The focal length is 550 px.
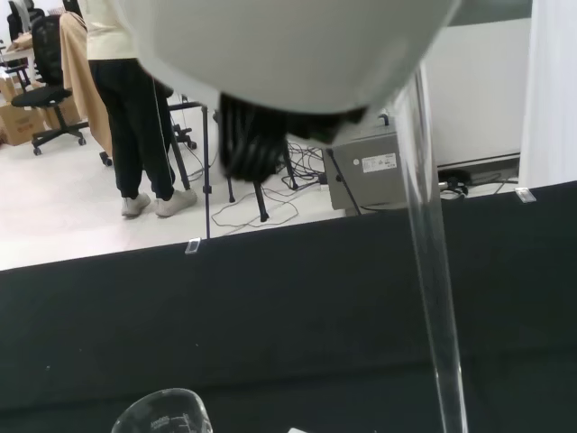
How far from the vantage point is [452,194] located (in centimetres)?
245.6

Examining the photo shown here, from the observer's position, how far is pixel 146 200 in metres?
3.128

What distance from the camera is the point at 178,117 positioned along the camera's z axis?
4507mm

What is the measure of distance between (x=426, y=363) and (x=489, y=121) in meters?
2.090

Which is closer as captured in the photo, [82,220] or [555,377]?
[555,377]

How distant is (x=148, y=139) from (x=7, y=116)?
2794mm

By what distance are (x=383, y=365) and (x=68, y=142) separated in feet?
15.867

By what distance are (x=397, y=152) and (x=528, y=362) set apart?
5.798 ft

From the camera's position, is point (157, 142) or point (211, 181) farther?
point (211, 181)

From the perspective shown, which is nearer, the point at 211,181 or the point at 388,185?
the point at 388,185

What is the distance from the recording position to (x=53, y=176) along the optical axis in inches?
158.67

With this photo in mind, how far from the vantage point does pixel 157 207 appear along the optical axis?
2.999 m

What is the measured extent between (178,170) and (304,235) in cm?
261.5

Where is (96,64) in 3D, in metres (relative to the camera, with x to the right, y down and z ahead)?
(-0.897, -0.705, 2.555)

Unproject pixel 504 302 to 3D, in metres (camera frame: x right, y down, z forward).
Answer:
(0.228, 0.091, 0.593)

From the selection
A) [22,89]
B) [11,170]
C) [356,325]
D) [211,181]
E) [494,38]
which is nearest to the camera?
[356,325]

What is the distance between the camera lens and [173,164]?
129.98 inches

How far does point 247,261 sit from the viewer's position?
2.559ft

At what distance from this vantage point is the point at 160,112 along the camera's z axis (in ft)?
9.201

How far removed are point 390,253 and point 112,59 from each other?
2167mm

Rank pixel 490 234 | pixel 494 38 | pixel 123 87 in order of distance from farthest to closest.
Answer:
pixel 123 87
pixel 494 38
pixel 490 234

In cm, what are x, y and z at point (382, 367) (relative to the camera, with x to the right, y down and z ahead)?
(8.9, 14.7, 53.9)

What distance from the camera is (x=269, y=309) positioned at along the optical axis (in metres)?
0.662
